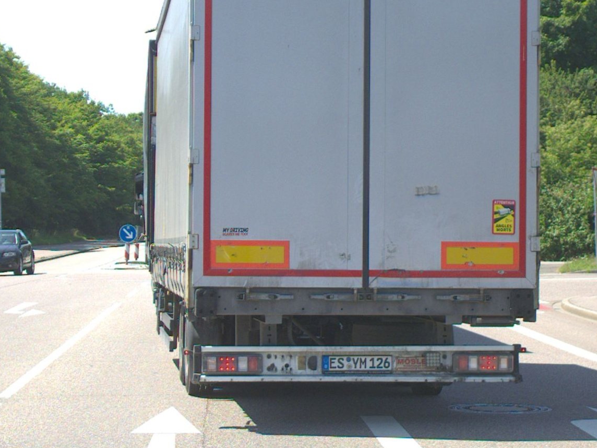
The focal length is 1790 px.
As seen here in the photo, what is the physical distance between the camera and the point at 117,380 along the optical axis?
16.8 m

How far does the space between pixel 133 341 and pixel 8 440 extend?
1040cm

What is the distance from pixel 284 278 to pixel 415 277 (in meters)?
0.91

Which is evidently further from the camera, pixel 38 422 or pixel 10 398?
pixel 10 398

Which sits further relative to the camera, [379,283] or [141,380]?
[141,380]

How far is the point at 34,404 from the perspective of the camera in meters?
14.5

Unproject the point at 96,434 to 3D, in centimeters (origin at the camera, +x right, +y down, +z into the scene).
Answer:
(-142, 146, 1248)

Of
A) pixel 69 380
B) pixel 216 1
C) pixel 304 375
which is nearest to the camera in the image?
pixel 304 375

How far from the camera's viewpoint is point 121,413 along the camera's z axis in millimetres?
13946

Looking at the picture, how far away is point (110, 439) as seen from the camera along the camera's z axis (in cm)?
1229

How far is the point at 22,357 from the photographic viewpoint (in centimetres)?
1948

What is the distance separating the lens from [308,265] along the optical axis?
1235 centimetres

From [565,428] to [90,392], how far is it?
4.52 meters

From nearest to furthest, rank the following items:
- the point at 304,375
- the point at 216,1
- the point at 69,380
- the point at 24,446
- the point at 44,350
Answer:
the point at 24,446 < the point at 304,375 < the point at 216,1 < the point at 69,380 < the point at 44,350

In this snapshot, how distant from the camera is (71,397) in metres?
15.2

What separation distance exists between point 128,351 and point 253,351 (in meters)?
5.89

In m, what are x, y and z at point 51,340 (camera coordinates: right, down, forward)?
(-3.09, 1.45, 22.27)

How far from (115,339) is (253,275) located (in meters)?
10.7

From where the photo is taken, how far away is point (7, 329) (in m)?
24.4

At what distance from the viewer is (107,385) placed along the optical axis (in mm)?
16332

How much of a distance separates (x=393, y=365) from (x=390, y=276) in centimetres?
69

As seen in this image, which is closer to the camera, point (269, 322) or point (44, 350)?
point (269, 322)

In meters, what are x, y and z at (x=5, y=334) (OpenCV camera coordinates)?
(-3.80, 1.42, 23.05)
